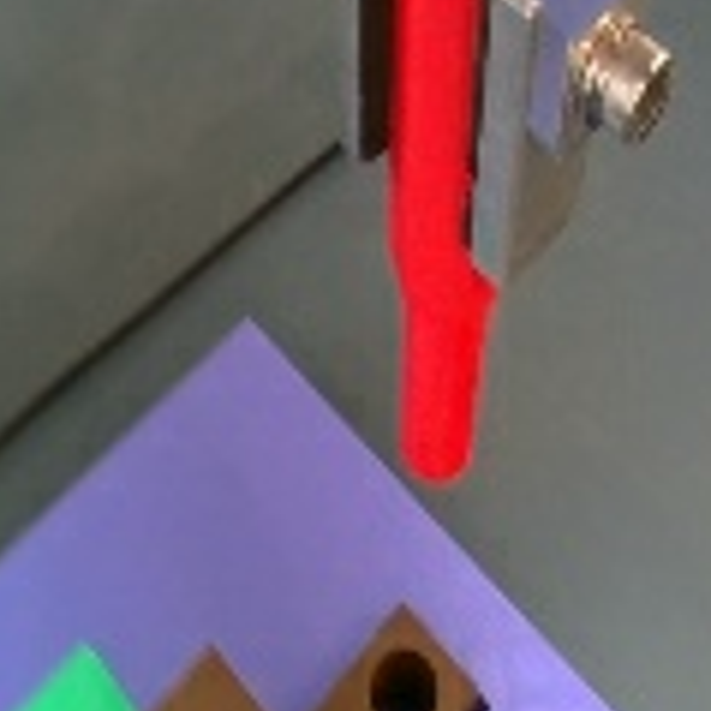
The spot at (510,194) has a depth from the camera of 127 millimetres.
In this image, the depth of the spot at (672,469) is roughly 366 millimetres.
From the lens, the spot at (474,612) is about 279 millimetres away.
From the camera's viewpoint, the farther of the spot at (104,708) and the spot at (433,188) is the spot at (104,708).
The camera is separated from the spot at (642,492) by 360 millimetres.
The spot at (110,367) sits 393 millimetres from the camera.
